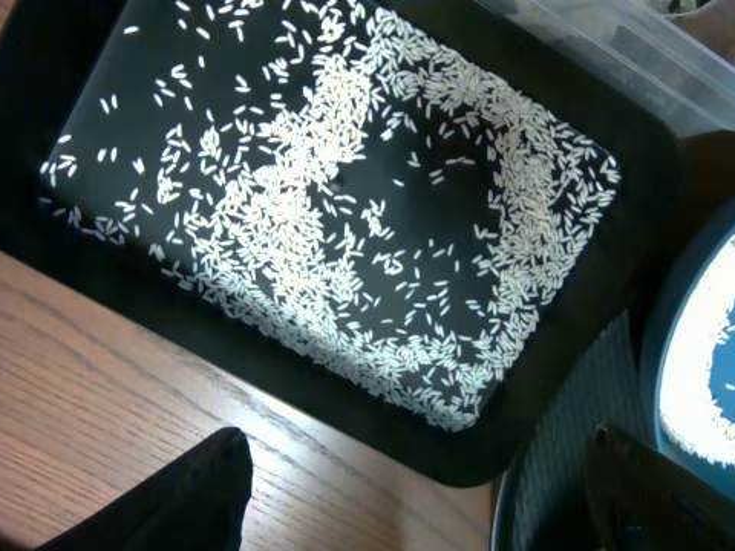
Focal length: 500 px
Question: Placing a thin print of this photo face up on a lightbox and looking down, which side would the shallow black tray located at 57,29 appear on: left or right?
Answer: Left

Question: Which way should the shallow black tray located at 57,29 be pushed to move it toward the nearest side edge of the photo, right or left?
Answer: Left

